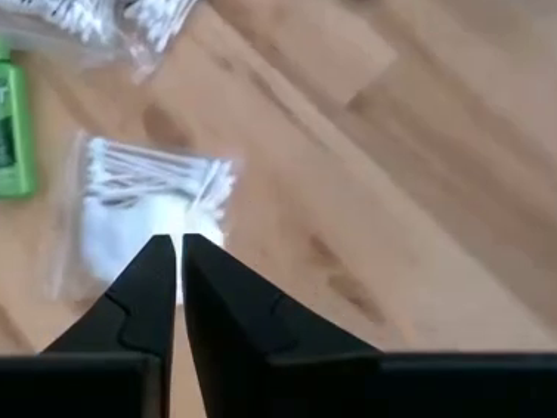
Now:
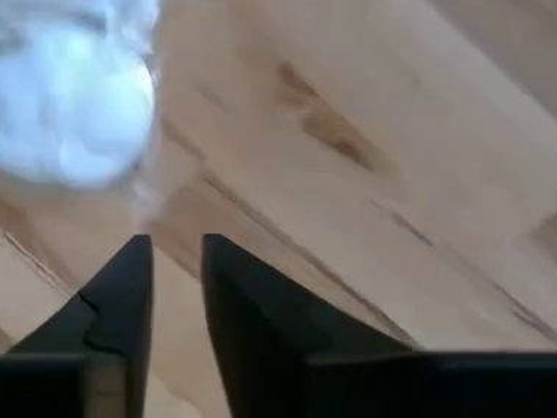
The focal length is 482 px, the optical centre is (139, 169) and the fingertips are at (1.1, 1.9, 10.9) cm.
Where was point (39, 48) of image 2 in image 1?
[146, 205]
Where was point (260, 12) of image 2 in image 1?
[299, 200]
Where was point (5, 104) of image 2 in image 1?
[117, 239]
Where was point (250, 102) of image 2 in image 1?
[290, 260]
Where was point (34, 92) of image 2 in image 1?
[139, 234]
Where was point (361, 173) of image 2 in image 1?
[368, 323]
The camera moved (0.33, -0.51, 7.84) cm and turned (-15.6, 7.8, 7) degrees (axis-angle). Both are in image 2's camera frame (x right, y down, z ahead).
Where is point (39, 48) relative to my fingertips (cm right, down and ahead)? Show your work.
Match in image 1: (146, 205)
Lens distortion: small
Corrected for the turn = (146, 205) rotated by (15.6, -7.8, -7) degrees = (76, 75)
Parallax in x = 76 − 39 = 37 px
Pixels from centre = 76 − 139 = -63 px
Depth = (focal length × move right − pixels from centre × move ahead) / parallax = (482 × 0.33 − (-63) × 7.84) / 37 = (159.06 − (-493.92)) / 37 = 652.98 / 37 = 17.6 cm
Right of the camera = (x − centre x) × depth / focal length = (39 − 139) × 17.6 / 482 = -3.7 cm
Down from the camera = (y − centre y) × depth / focal length = (48 − 169) × 17.6 / 482 = -4.4 cm
From the fingertips = (right, down, depth) − fingertips = (-3.7, -4.4, 17.6) − (1.1, 1.9, 10.9) = (-4.8, -6.3, 6.7) cm
If I closed now, would that point be between the fingertips? no
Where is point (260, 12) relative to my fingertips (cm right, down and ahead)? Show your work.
Match in image 1: (299, 200)
Lens distortion: small
Corrected for the turn = (299, 200) rotated by (15.6, -7.8, -7) degrees = (226, 53)
Parallax in y = 53 − 12 = 41 px
Pixels from centre = 53 − 169 = -116 px
Depth = (focal length × move down − pixels from centre × move ahead) / parallax = (482 × (-0.51) − (-116) × 7.84) / 41 = (-245.82 − (-909.44)) / 41 = 663.62 / 41 = 16.2 cm
Right of the camera = (x − centre x) × depth / focal length = (260 − 139) × 16.2 / 482 = 4.1 cm
Down from the camera = (y − centre y) × depth / focal length = (12 − 169) × 16.2 / 482 = -5.3 cm
From the fingertips = (right, down, depth) − fingertips = (4.1, -5.3, 16.2) − (1.1, 1.9, 10.9) = (3.0, -7.2, 5.3) cm
If I closed now, would that point be between the fingertips? no
